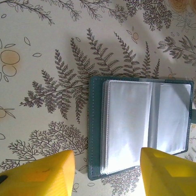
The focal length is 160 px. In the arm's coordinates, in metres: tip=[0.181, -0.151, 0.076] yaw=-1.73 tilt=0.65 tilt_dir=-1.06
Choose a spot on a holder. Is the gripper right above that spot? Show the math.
Holder: pixel (136, 122)
Where the gripper would land: (72, 131)
Offset right in the image ≈ 0.069 m
Offset up in the image ≈ 0.002 m
Image right, in the arm's axes = (cos(yaw), sin(yaw)) = (cos(-1.73), sin(-1.73)) = (-0.159, -0.987)
Image up, in the arm's axes = (-sin(yaw), cos(yaw)) = (0.987, -0.159)
Move = offset right × image right + offset up × image up = 0.069 × (-0.159, -0.987) + 0.002 × (0.987, -0.159) = (-0.009, -0.068) m
Goal = tip + move = (0.181, -0.151) + (-0.009, -0.068) = (0.172, -0.219) m
Length of the move = √((-0.009)² + (-0.068)²) = 0.069 m
Lined up (within 0.02 m)? 0.069 ≥ 0.02, so no
